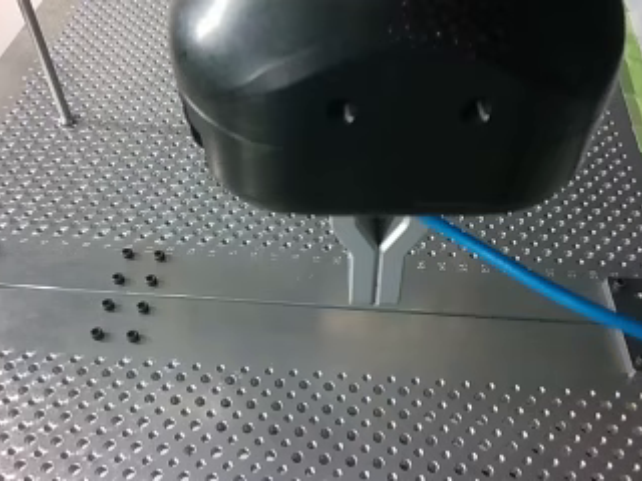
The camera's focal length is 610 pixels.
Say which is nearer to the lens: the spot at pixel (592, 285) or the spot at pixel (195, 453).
spot at pixel (195, 453)
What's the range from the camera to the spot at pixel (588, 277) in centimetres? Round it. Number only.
57
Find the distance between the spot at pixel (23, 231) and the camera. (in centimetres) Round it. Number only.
60
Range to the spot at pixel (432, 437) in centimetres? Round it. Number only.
46
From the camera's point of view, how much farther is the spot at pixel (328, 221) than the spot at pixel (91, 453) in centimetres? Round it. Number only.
16
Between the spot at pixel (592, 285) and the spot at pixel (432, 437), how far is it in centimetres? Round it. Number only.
22
